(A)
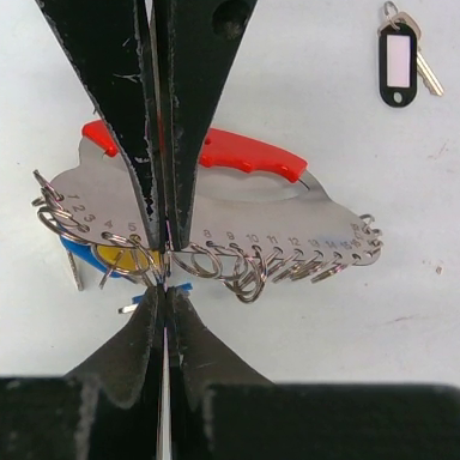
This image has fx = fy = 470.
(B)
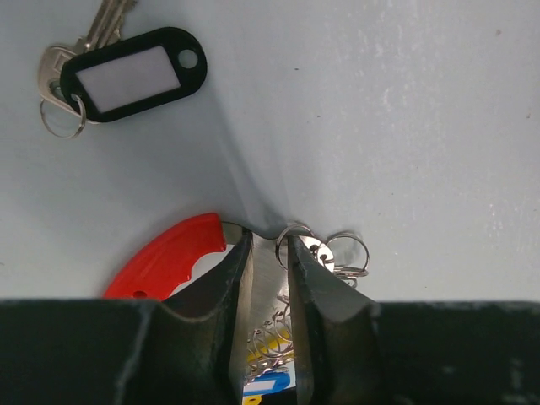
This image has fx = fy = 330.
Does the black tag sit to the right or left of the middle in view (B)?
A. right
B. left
B.

